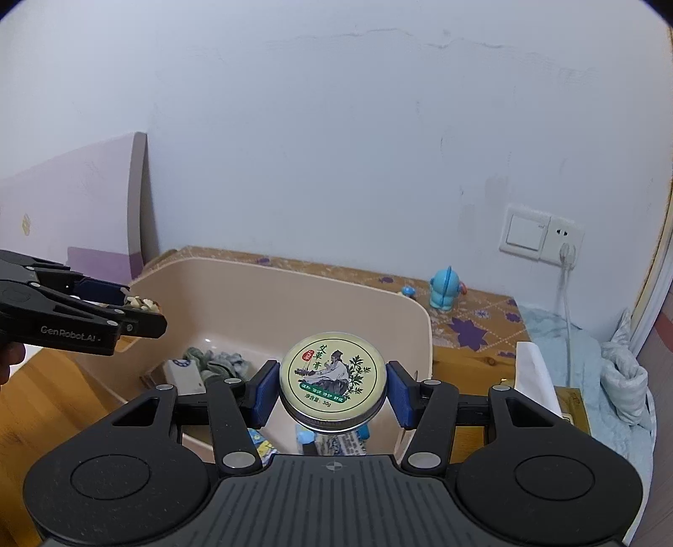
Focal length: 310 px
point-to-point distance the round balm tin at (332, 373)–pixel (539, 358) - 9.4 inches
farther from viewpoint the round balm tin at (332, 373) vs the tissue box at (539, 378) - the tissue box
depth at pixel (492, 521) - 1.5 inches
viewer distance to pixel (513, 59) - 14.1 inches
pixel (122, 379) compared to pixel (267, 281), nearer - pixel (122, 379)
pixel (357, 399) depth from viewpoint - 4.6 inches
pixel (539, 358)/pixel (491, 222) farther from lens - pixel (491, 222)
